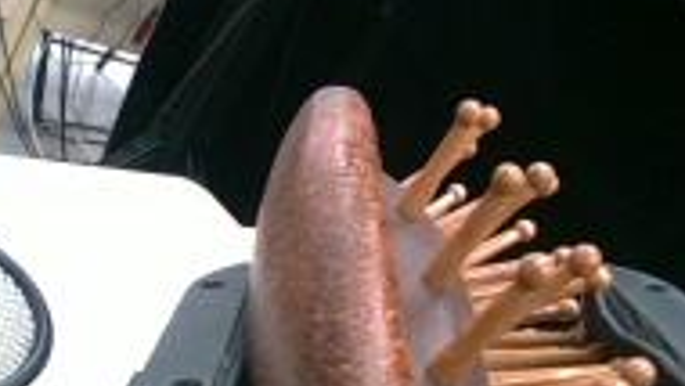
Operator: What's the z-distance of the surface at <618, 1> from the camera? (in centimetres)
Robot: 123.3 centimetres.
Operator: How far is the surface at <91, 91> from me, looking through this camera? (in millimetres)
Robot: 2063 millimetres.
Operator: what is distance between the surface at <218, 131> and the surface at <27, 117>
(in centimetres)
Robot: 50.8 centimetres.
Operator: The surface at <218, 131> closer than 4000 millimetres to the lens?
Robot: Yes.
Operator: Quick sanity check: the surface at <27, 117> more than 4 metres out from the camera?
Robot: No.
